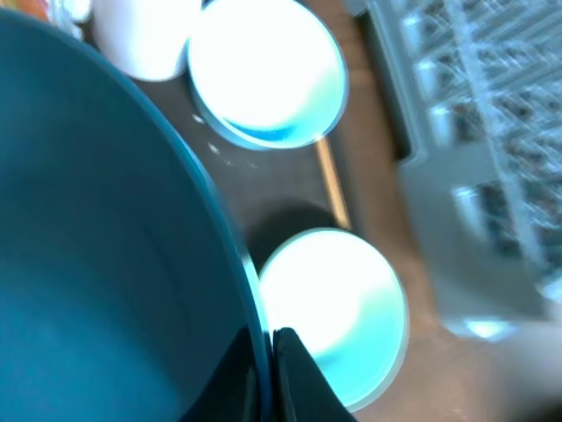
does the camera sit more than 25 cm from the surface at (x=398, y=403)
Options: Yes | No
Yes
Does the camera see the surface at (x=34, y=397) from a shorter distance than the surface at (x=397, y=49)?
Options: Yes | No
Yes
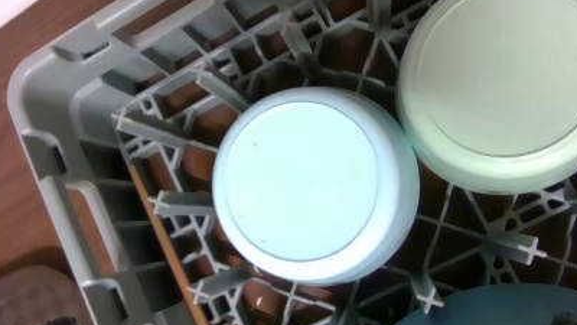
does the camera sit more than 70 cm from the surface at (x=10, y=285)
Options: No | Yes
No
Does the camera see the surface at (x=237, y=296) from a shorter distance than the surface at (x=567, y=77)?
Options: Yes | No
No
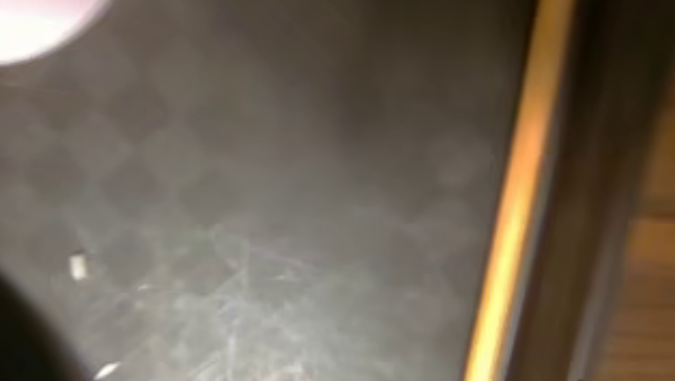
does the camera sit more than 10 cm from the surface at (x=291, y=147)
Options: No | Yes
Yes
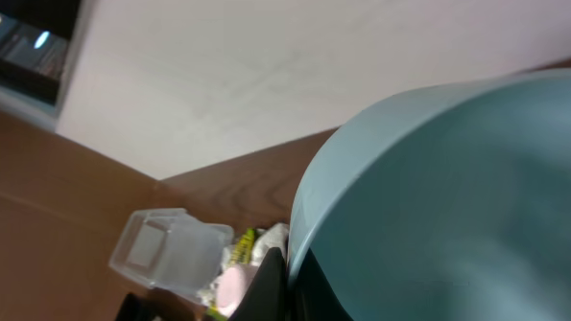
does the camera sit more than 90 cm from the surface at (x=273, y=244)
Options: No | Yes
No
